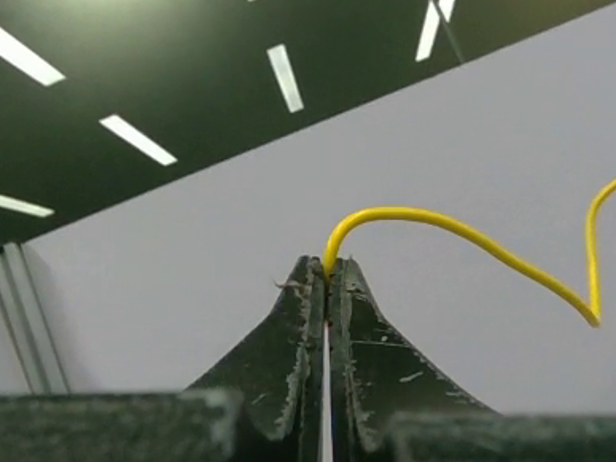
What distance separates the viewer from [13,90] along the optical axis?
2432 millimetres

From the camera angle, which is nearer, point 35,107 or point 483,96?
point 483,96

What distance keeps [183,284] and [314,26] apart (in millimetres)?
2257

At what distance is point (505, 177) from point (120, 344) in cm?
44.6

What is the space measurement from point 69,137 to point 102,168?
28.8cm

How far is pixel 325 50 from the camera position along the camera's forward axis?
2.981m

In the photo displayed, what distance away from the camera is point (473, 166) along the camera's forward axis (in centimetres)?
72.6

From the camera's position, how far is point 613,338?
703mm

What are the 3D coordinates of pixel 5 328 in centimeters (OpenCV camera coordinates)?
(-31.6, 10.1, 73.3)

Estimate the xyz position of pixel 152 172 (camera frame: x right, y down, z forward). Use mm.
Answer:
(-729, -275, 3234)

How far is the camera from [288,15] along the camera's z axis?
8.869ft

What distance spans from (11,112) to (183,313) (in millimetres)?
2099

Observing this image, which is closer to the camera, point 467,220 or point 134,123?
point 467,220

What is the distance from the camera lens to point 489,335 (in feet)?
2.338

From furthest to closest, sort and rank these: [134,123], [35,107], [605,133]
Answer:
[134,123], [35,107], [605,133]

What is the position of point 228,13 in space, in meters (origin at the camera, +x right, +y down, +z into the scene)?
(-0.301, -0.823, 2.567)

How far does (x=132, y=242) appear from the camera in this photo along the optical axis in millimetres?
750

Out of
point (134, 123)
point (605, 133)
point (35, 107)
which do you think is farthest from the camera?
point (134, 123)

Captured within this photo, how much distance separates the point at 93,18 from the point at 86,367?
6.224ft

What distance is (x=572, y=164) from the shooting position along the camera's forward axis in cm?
71.7

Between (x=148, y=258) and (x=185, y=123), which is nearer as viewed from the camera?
(x=148, y=258)

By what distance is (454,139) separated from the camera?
2.393ft

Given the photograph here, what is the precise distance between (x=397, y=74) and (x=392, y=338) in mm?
3338
